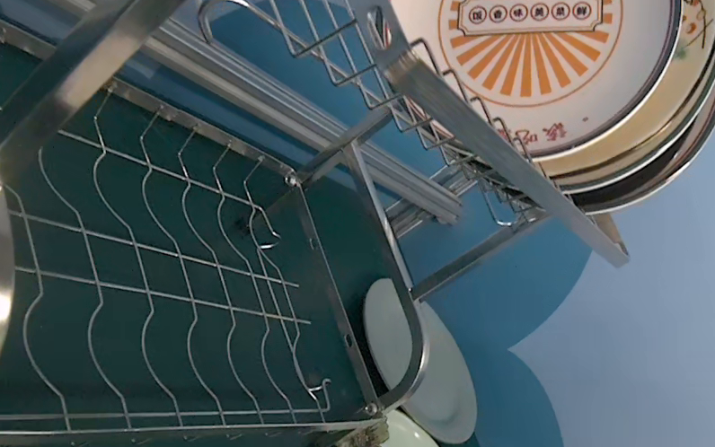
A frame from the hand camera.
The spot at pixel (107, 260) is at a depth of 0.50 meters.
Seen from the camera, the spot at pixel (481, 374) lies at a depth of 0.87 meters.
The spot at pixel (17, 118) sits 0.28 meters from the camera.
